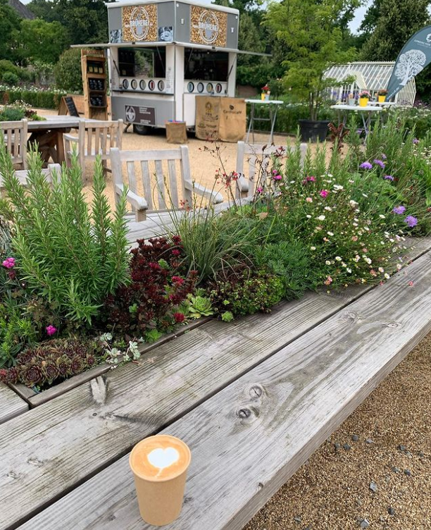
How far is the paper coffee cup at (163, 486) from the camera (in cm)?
77.1
